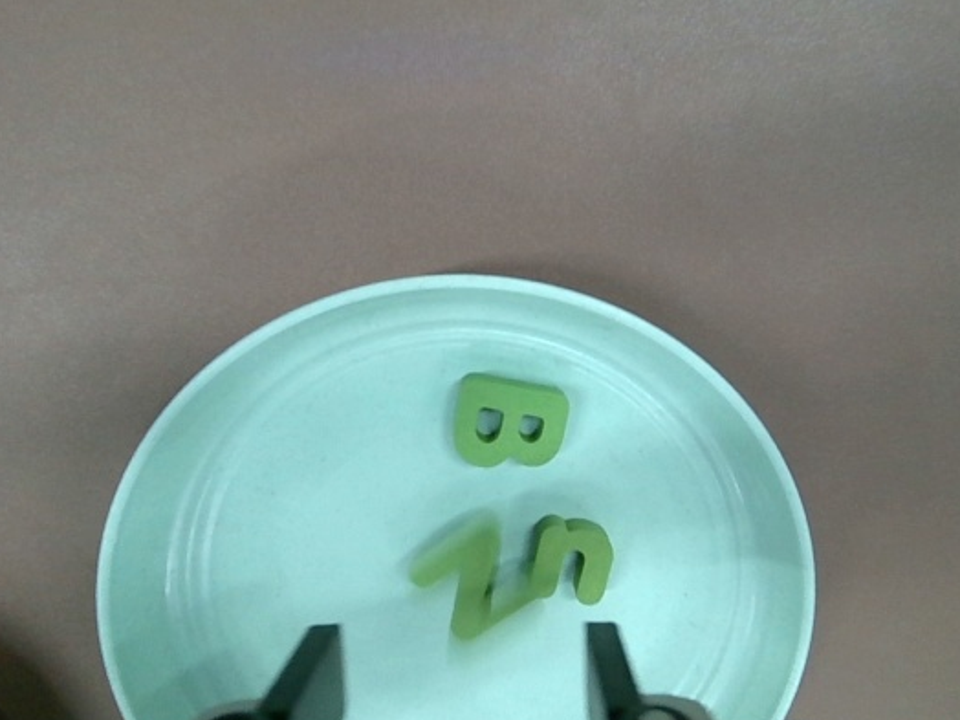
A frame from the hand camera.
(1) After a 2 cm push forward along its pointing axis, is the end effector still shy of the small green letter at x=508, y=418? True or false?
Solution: true
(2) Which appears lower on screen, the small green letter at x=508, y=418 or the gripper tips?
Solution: the gripper tips
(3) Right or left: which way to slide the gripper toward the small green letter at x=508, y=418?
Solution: right
